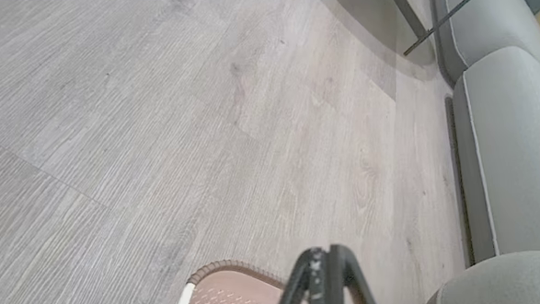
Estimate the camera's range to point (337, 168). I need it in meters. Tell me briefly. About 1.019 metres from the camera.
Tell me: point (23, 78) or point (436, 156), which is nearer the camera? Tell me briefly. Point (23, 78).
Verify: point (238, 264) has smaller depth from the camera than point (441, 158). Write 1 for yes and 0 for no. 1
Find the depth of point (47, 194). I need it in meters. Answer in a sentence. It's 0.595 metres away.
dist point (337, 168) to point (47, 194)? I need it in meters. Answer in a sentence. It comes to 0.602 metres.
Say how far point (23, 78) is from point (436, 156). I need it in meters. Tell me briefly. Somewhere around 1.147 metres.
